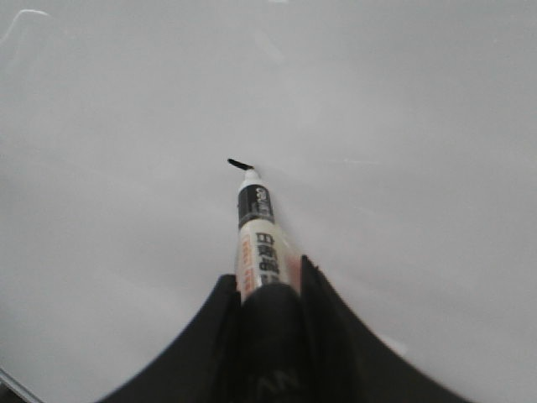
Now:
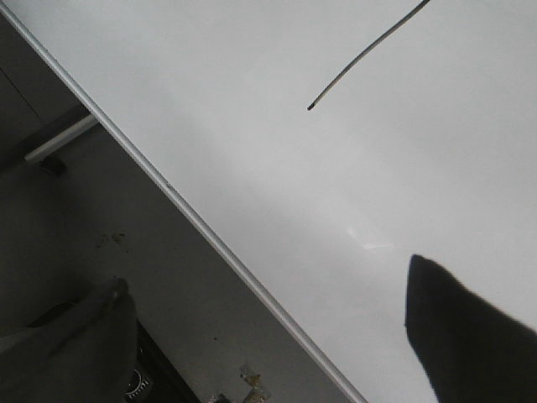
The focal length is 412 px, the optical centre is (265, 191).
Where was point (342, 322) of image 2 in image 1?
out of view
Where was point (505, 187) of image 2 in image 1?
out of view
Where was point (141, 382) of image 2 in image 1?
out of view
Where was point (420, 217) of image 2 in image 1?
out of view
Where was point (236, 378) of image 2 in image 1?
out of view
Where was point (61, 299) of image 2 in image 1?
out of view
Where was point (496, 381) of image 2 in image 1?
on the gripper
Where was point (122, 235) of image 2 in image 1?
out of view
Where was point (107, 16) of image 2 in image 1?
out of view
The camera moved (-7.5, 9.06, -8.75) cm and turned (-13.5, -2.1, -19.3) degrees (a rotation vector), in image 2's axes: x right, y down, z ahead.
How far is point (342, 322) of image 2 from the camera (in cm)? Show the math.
Same point in image 1: out of view, so can't triangulate
Depth ≈ 40.5 cm
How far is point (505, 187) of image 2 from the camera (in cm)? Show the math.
Same point in image 1: out of view, so can't triangulate
Depth ≈ 27.9 cm
